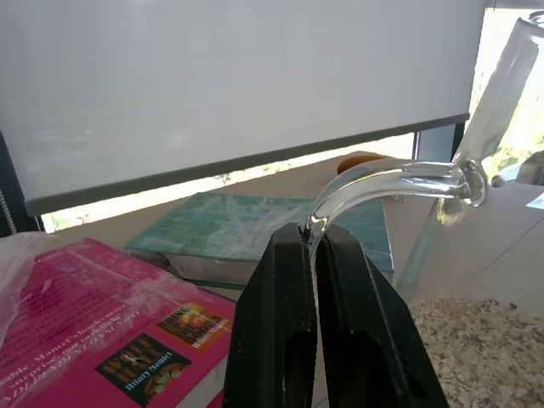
Between the surface at (x=266, y=121) and the surface at (x=164, y=132), what's the distance?
A: 117 millimetres
B: 164 millimetres
C: 231 millimetres
C
Is the surface at (x=322, y=133) nearer to the camera than the surface at (x=208, y=340), or the other way round?
A: the surface at (x=322, y=133)
B: the surface at (x=208, y=340)
B
Okay, the surface at (x=435, y=347) versus the surface at (x=164, y=132): which one's closer to the camera?
A: the surface at (x=435, y=347)
B: the surface at (x=164, y=132)
A
Judge whether the surface at (x=182, y=286) lies more than 400 millimetres away from the camera.
A: No
B: Yes
A
